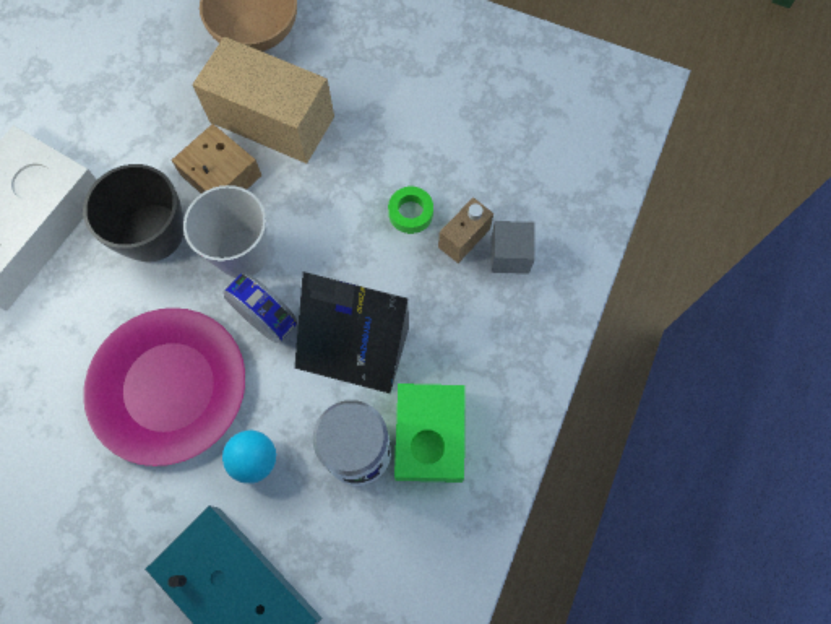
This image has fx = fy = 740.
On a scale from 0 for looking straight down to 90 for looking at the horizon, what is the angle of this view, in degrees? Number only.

18

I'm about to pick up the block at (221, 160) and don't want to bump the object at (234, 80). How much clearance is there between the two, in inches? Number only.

0.7

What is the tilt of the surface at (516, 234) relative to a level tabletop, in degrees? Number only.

0

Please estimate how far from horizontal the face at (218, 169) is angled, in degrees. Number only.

0

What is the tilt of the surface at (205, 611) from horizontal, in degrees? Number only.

0

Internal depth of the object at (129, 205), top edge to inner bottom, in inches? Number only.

2.8

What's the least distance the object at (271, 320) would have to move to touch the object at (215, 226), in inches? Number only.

0.4

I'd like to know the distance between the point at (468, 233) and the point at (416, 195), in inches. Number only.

3.6

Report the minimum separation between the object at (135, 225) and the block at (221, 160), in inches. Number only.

1.1

